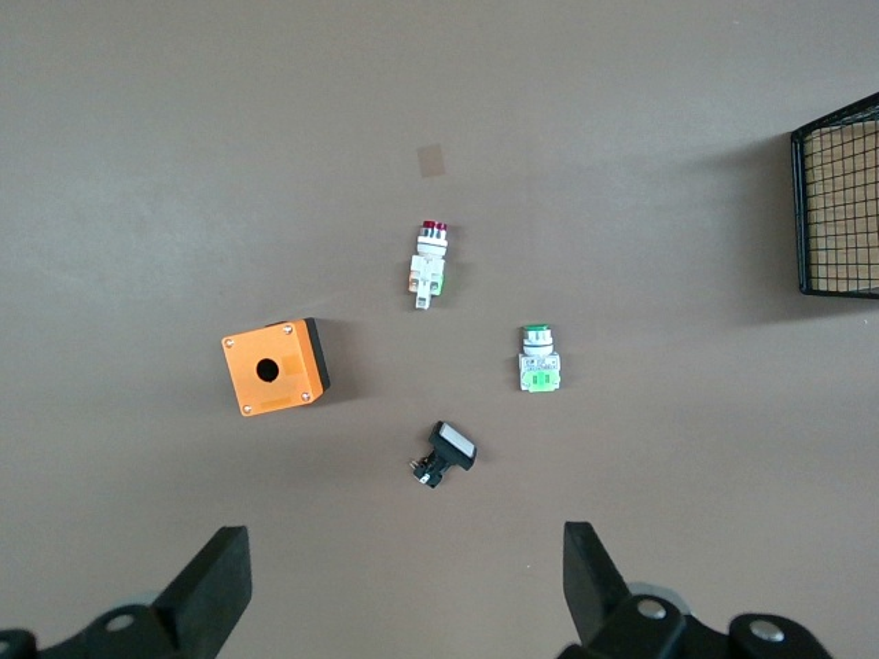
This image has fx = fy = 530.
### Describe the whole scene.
Several small parts lie spread out on a plain grey-brown surface, including an orange and black box with a round hole, two white components with red and green ends, and a small black part with a pale rectangular face. A black wire mesh basket is partly visible at the right edge. Two dark gripper fingers reach in from the bottom of the view.

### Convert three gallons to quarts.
12 quarts

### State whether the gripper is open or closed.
The gripper is open.

### In a straight line, how far is the small black switch seen at (447,455) from the fingertips in cm? Round it. Just the number.
36

### Should the end effector go left or right so it's aligned with the green-capped switch seen at (539,360)?
right

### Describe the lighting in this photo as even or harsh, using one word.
Even

